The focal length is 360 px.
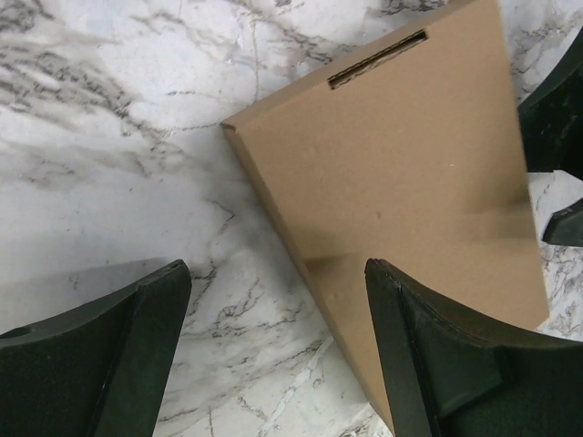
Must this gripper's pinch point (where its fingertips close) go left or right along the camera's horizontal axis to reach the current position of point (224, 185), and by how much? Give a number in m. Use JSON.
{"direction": "left", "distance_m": 0.025}

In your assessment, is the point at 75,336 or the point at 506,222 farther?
the point at 506,222

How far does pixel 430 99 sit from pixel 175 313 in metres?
0.137

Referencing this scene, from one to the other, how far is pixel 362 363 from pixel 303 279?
0.052 m

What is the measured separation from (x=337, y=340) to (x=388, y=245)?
69mm

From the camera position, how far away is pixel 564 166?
242 mm

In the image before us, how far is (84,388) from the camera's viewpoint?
7.4 centimetres

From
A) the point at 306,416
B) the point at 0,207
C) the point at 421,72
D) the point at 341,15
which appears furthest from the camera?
the point at 306,416

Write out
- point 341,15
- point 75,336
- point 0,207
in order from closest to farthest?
point 75,336 < point 0,207 < point 341,15

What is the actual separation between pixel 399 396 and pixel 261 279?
91mm

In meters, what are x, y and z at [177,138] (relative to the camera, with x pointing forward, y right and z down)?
(0.148, -0.049, -0.035)

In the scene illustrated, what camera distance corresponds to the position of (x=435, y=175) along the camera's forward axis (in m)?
0.167

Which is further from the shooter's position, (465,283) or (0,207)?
(465,283)

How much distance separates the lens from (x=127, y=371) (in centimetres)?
9.2

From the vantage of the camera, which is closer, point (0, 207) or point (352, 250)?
point (0, 207)

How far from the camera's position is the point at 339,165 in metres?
0.148

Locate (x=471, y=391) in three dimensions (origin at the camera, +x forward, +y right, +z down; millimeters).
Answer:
(64, 32, 30)

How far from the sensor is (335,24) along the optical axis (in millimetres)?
182

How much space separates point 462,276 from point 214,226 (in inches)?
5.27

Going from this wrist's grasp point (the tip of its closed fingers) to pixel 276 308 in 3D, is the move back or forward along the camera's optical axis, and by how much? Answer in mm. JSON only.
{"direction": "forward", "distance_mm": 38}

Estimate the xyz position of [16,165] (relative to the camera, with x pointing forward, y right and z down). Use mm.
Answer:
(121, -95, -20)

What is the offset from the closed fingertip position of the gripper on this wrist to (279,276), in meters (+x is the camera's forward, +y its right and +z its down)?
(0.036, -0.001, 0.009)

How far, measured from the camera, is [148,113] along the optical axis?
0.463 feet

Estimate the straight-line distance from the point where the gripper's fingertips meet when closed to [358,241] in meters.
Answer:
0.039

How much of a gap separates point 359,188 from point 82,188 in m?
0.109

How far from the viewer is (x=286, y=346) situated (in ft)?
0.640

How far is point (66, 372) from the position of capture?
68 mm
